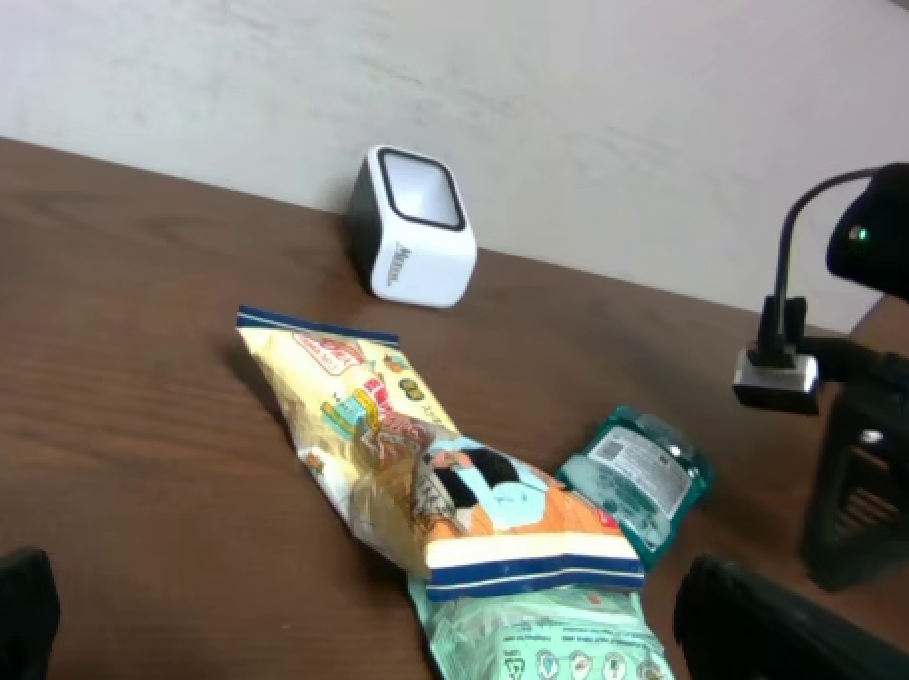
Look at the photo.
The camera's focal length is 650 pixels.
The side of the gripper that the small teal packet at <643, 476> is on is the right.
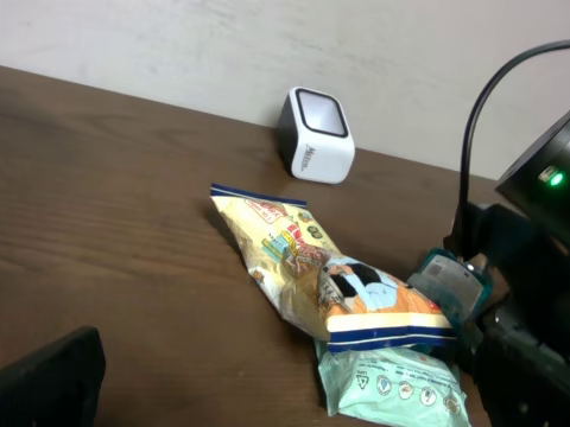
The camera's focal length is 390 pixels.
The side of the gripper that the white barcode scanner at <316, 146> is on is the right.
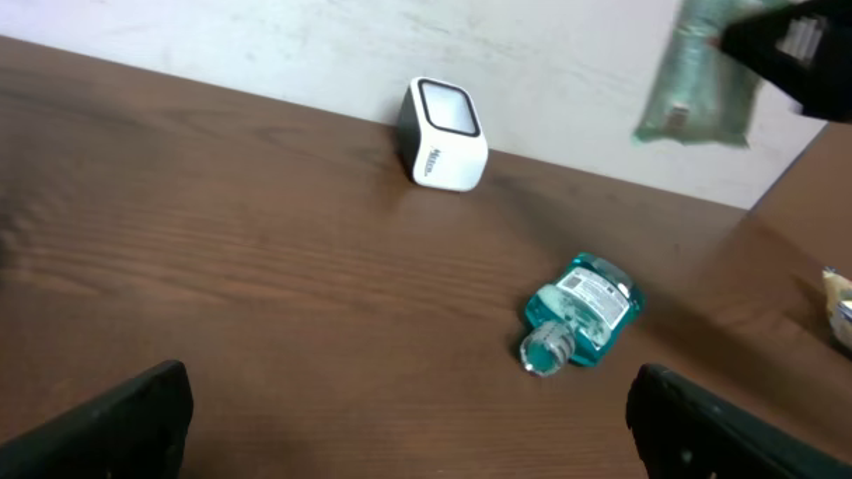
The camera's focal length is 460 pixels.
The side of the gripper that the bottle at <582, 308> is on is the right.
